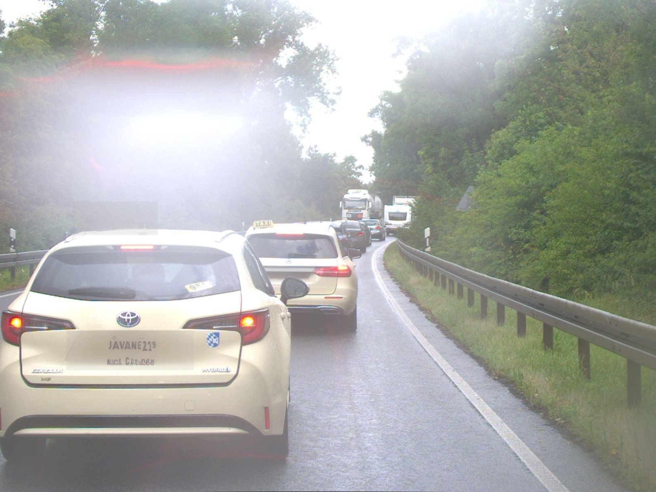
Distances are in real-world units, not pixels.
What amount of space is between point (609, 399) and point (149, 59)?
5619cm

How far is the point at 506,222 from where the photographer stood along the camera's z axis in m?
35.7

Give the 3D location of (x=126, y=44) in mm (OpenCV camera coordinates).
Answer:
(-10251, -10208, 71398)

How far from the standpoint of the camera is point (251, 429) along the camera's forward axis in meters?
7.75

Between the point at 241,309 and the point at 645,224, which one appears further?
the point at 645,224

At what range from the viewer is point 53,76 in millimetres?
47743

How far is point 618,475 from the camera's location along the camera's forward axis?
27.2ft

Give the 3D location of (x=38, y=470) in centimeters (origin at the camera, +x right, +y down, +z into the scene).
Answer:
(-163, 126, 792)

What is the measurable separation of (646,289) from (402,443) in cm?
1497

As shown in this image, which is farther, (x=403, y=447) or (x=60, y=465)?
(x=403, y=447)

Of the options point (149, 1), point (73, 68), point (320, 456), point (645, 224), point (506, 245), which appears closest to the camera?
point (320, 456)

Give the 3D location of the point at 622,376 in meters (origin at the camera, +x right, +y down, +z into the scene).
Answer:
(2.72, 1.20, 13.03)

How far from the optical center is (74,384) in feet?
25.1

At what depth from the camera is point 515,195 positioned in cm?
3602

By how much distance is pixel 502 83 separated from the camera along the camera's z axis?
61777 mm

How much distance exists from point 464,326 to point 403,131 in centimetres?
4496

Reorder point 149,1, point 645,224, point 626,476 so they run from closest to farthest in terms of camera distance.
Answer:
point 626,476
point 645,224
point 149,1

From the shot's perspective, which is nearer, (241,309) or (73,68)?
(241,309)

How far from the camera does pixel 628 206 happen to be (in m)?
26.6

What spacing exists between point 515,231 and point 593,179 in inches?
310

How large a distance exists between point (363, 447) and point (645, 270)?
14.8 meters

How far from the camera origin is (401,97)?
207 feet

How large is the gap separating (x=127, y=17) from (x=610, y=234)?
48.6m
